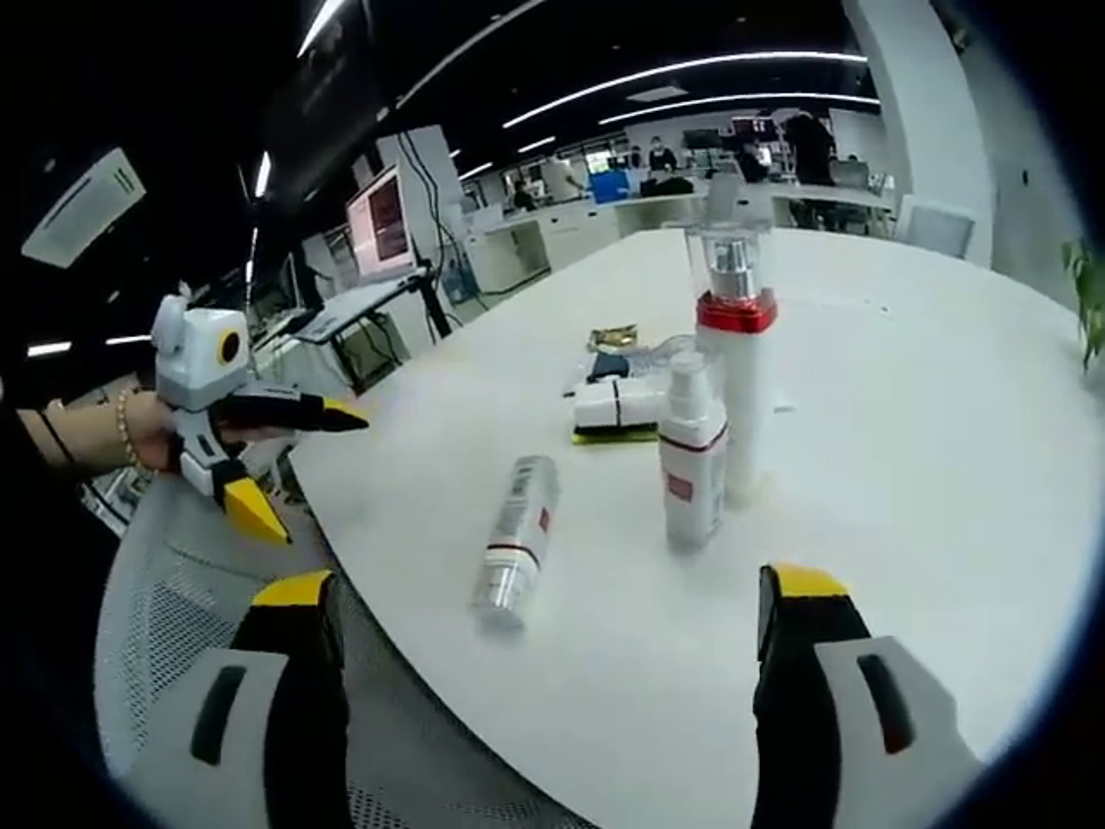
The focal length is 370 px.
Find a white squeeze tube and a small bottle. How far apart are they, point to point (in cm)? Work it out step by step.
White squeeze tube: at (511, 560), depth ~ 19.9 cm
Small bottle: at (693, 422), depth ~ 14.9 cm
Difference in the image plane ~ 11.6 cm
Depth difference = 19.9 - 14.9 = 5.0 cm
Distance = sqrt(difference in the image plane**2 + depth difference**2) = sqrt(11.6**2 + 5.0**2) = 12.6 cm
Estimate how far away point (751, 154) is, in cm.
340.7
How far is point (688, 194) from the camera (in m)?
2.069
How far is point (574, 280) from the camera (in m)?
0.759
